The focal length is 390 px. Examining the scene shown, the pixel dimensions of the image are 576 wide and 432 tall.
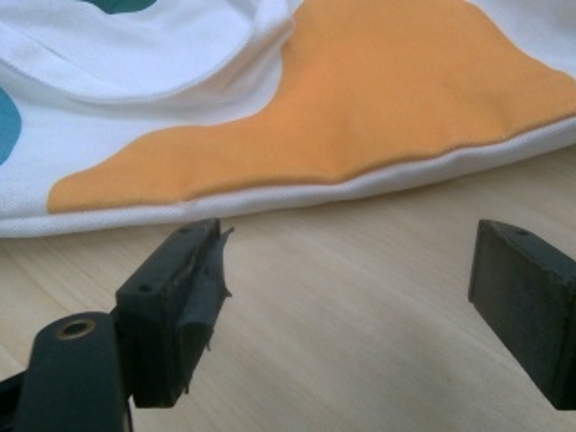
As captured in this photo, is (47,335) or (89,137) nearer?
(47,335)

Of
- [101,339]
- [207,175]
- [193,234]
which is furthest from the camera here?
[207,175]

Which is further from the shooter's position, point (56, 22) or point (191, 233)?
point (56, 22)

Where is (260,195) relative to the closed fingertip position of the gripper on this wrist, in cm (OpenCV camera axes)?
(-2.7, -1.5, 6.0)

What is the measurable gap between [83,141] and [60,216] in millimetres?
47

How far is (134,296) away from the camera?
2.66 inches

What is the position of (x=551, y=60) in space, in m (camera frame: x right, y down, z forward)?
(0.138, -0.081, 0.195)

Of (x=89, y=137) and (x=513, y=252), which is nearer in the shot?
(x=513, y=252)

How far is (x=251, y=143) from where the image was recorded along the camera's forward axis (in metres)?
0.188

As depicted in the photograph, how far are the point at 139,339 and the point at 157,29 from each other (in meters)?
0.219

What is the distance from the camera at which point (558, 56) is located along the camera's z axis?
19.6 centimetres

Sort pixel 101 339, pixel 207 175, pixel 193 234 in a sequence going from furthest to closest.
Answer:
pixel 207 175 → pixel 193 234 → pixel 101 339

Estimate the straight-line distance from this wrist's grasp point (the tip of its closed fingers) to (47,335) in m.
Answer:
0.072

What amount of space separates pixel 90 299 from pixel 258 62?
0.470ft

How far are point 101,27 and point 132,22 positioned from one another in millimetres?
18

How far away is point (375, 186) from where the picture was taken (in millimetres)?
169

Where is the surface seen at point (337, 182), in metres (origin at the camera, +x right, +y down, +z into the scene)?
(0.022, -0.015, 0.171)

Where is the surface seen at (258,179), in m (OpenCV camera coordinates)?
(-0.013, -0.016, 0.173)

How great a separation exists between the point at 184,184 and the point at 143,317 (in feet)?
0.377

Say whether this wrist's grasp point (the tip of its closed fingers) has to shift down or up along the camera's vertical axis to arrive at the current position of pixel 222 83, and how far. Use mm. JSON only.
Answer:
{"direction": "up", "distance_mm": 76}

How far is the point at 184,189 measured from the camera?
0.175 metres

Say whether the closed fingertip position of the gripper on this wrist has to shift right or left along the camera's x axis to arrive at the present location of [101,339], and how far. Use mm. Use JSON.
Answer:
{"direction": "left", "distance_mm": 45}

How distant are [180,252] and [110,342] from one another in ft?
0.075

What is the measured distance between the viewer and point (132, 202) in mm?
173

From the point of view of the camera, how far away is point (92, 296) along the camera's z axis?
163mm

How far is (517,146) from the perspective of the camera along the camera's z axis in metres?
0.166

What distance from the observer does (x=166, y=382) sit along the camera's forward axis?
70 millimetres
